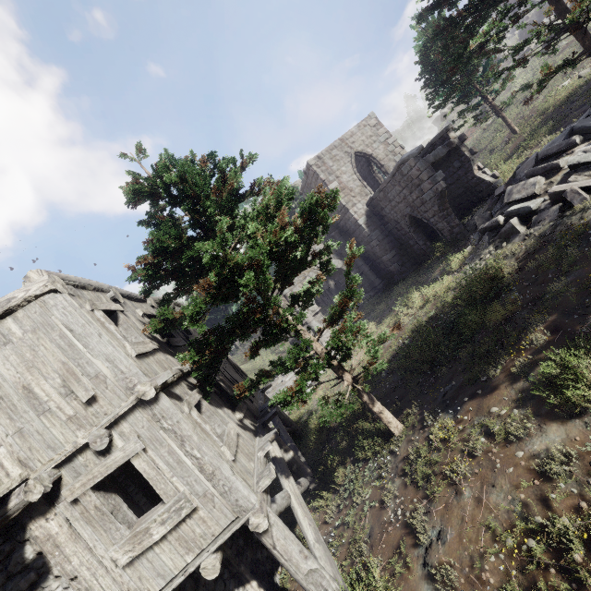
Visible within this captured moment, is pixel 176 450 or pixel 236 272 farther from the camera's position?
pixel 236 272

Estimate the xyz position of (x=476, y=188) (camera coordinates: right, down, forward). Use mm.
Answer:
(9694, -5727, 15867)

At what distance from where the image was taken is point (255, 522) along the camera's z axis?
4.83 meters

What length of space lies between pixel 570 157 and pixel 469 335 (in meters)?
6.45

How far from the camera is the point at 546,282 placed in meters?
7.20

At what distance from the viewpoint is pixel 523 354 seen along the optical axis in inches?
230

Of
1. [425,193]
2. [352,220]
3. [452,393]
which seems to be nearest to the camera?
[452,393]

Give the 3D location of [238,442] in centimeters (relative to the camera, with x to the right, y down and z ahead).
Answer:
(-129, 334, 670)

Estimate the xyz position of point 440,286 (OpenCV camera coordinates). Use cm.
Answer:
(620, -37, 1259)

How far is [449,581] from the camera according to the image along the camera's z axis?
4316 millimetres

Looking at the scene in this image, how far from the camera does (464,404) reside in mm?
6582

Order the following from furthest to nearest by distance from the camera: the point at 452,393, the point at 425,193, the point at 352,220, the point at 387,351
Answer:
the point at 352,220, the point at 425,193, the point at 387,351, the point at 452,393

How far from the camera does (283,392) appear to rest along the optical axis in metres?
6.23

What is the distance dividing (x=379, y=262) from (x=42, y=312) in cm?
1868

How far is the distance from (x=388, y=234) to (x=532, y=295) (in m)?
12.6

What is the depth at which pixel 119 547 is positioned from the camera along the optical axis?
4.66 m

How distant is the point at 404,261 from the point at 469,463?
15.2 m

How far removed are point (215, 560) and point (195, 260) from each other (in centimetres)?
606

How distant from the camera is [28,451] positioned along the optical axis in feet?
15.7

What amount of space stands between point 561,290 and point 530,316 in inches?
33.1

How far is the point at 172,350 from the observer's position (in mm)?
7953

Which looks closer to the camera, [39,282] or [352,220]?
[39,282]

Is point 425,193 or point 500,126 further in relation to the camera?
point 500,126
